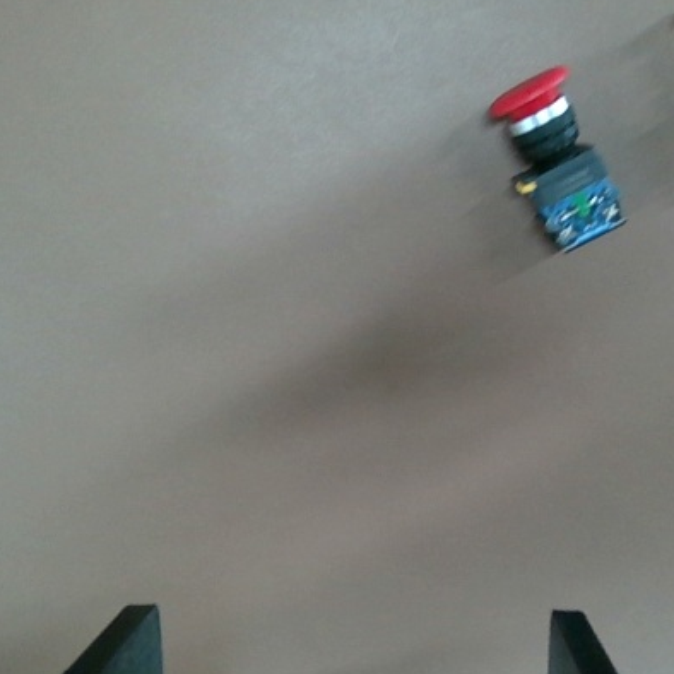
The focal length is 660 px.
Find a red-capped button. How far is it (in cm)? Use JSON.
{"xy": [534, 93], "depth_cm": 29.6}
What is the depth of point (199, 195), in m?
0.335
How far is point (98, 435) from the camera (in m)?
0.380
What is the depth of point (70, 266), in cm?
34.6
